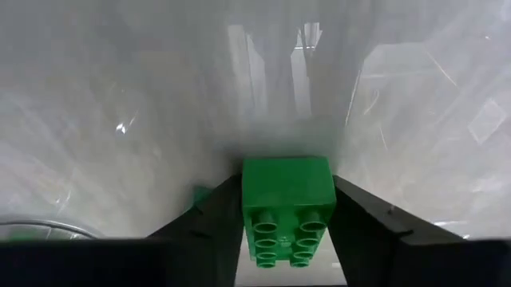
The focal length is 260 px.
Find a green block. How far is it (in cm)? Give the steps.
Location: (288, 183)
Endpoints: (244, 214), (332, 211)
Apparent span = √((332 − 244)² + (214 − 211)²) = 88 px
Actual span ≈ 3.1 cm
Depth = focal length × actual span ÷ apparent span = 260 × 3.1 ÷ 88 = 9.2 cm
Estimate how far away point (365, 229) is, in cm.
7.0
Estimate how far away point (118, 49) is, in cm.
6.1
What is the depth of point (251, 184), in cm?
9.2
